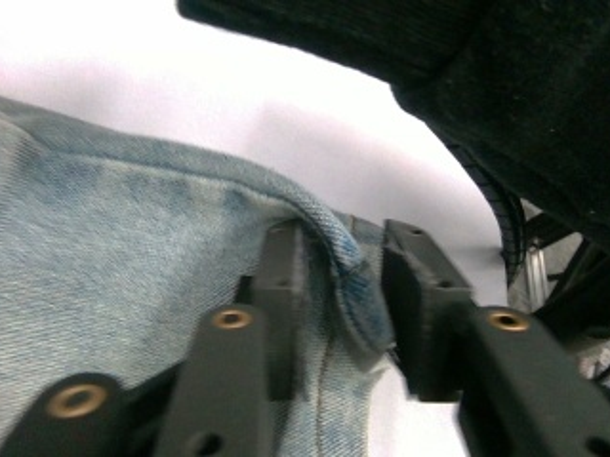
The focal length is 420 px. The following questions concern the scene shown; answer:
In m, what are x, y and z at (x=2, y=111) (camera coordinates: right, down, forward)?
(-0.075, -0.029, 0.102)

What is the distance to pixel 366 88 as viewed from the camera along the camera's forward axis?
22.3 cm

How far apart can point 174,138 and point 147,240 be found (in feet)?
0.190

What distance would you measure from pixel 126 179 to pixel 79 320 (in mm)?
40

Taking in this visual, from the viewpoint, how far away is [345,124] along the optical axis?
200 mm

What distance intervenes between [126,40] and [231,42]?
4.7 centimetres

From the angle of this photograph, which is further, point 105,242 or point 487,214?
point 487,214

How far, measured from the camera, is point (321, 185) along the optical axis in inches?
6.85

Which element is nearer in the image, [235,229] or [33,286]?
[33,286]

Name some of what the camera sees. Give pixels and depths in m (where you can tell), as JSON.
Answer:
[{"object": "dark sleeve", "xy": [572, 115]}, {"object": "denim hem", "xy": [96, 250], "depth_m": 0.100}]

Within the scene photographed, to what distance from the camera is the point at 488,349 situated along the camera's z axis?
6.1cm

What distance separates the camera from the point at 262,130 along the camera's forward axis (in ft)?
0.570

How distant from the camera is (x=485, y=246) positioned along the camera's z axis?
0.202 meters

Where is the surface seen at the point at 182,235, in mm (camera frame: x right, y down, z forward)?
(-34, 2, 115)

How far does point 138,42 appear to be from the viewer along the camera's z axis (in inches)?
6.58

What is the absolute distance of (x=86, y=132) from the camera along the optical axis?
0.364 ft

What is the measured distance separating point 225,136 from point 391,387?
0.113 meters

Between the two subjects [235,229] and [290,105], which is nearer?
[235,229]
